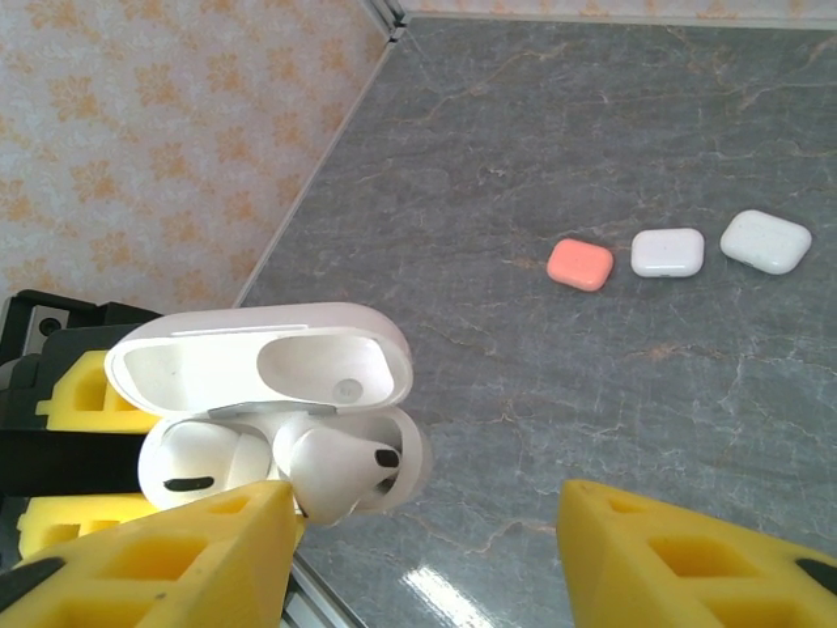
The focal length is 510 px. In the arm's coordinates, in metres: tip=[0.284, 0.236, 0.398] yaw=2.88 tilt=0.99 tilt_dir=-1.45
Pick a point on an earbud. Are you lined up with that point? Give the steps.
Earbud: at (334, 463)
Going straight down, the gripper lands at: (667, 533)
Error right in the image ~ -0.014 m
Error up in the image ~ 0.007 m
Image right, in the arm's axes = (cos(yaw), sin(yaw)) = (cos(2.88), sin(2.88)) = (-0.966, 0.259)
Image up, in the arm's axes = (-sin(yaw), cos(yaw)) = (-0.259, -0.966)
Move = error right * image right + error up * image up = -0.014 * (-0.966, 0.259) + 0.007 * (-0.259, -0.966) = (0.012, -0.010) m
Target = tip + move = (0.284, 0.236) + (0.012, -0.010) = (0.296, 0.226) m
Length of the move = sqrt(0.012**2 + (-0.010)**2) = 0.016 m
Lined up (within 0.02 m)? 0.016 < 0.02, so yes
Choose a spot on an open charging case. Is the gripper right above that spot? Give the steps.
Open charging case: at (263, 368)
Going straight down, the gripper lands at: (667, 533)
Error right in the image ~ -0.021 m
Error up in the image ~ 0.022 m
Image right, in the arm's axes = (cos(yaw), sin(yaw)) = (cos(2.88), sin(2.88)) = (-0.966, 0.259)
Image up, in the arm's axes = (-sin(yaw), cos(yaw)) = (-0.259, -0.966)
Move = error right * image right + error up * image up = -0.021 * (-0.966, 0.259) + 0.022 * (-0.259, -0.966) = (0.015, -0.027) m
Target = tip + move = (0.284, 0.236) + (0.015, -0.027) = (0.299, 0.209) m
Length of the move = sqrt(0.015**2 + (-0.027)**2) = 0.031 m
Lined up (within 0.02 m)? 0.031 >= 0.02, so no
